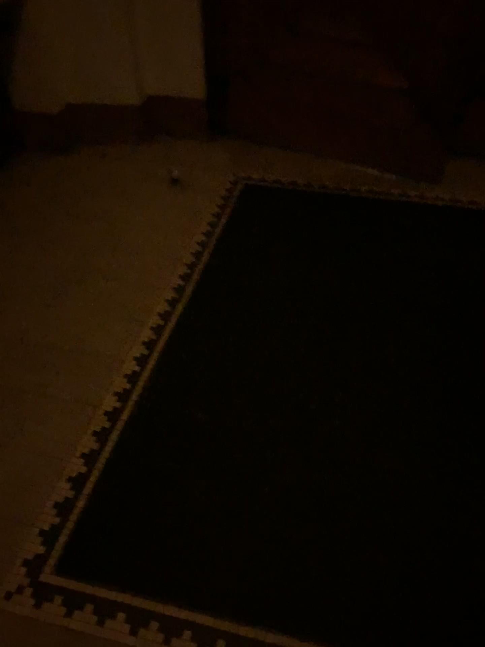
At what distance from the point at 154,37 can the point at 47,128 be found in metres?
0.75

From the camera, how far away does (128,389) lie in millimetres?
1729

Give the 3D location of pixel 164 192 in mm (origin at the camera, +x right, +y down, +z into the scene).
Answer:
(-381, -614, 2631)

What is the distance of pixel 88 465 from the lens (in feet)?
5.00

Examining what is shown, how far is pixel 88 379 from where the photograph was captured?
1.76 metres

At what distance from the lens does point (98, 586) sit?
1279 millimetres

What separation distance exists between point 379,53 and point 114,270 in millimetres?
1541

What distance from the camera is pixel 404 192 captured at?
8.59 feet

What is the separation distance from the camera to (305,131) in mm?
2838

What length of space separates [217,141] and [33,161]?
1.01m

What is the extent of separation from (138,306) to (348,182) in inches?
51.5

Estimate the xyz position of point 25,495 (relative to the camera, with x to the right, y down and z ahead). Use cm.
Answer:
(-59, 49, 146)

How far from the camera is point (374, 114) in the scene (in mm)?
2604

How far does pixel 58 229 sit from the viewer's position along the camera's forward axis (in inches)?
94.4

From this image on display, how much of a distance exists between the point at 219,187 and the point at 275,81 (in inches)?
25.6

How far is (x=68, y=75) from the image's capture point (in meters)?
2.82

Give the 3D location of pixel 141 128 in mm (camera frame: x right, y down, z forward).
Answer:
(-567, -1065, 3027)
